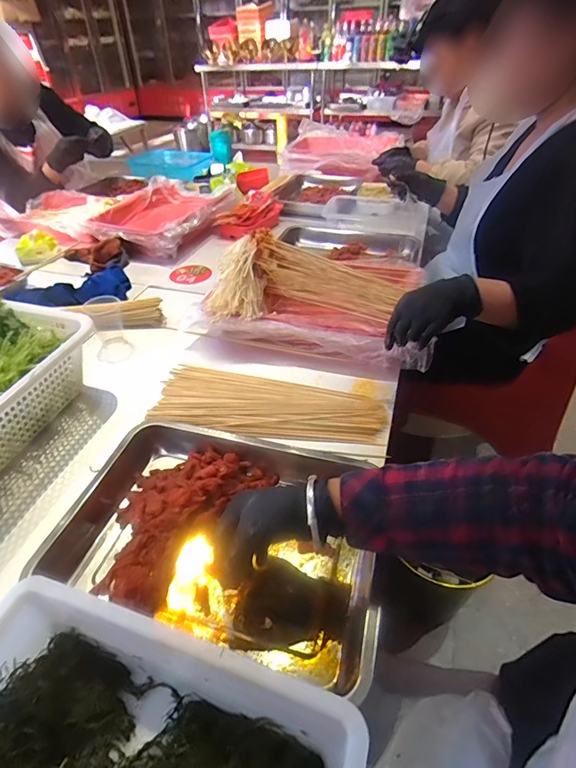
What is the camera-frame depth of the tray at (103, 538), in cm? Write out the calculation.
Opposite edges: (39, 546), (373, 674)
True size parallel to the image plane ≈ 42.8 cm
Size in the image = sqrt((373 - 39)^2 + (674 - 546)^2) = 358 px
Focal length ≈ 420 px
Depth = focal length * true size / size in the image = 420 * 42.8 / 358 = 50.2 cm
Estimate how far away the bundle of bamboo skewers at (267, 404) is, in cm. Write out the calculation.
Opposite edges: (162, 391), (385, 429)
True size parallel to the image plane ≈ 35.6 cm
Size in the image = sqrt((385 - 162)^2 + (429 - 391)^2) = 226 px
Depth = focal length * true size / size in the image = 420 * 35.6 / 226 = 66.2 cm
